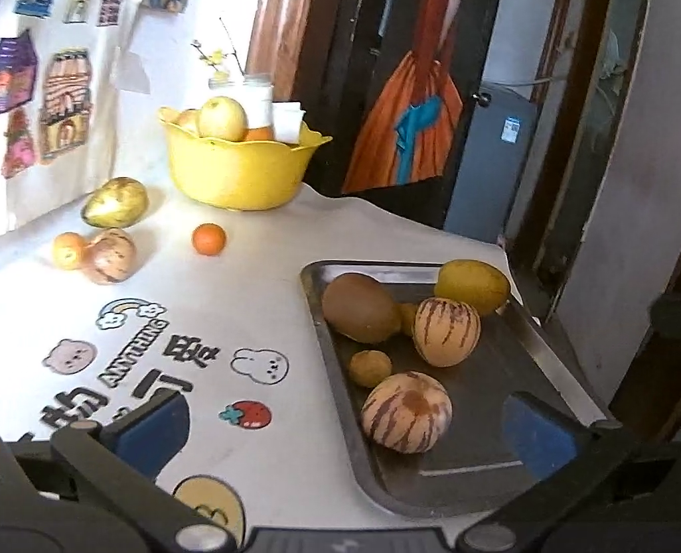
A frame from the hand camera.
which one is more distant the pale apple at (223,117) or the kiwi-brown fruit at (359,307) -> The pale apple.
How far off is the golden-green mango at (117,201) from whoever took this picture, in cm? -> 45.8 centimetres.
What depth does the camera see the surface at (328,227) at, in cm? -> 60.2 centimetres.
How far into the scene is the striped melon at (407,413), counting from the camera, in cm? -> 26.6 centimetres.
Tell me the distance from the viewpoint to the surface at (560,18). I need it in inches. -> 81.8 inches.
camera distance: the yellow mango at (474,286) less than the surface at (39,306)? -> No.
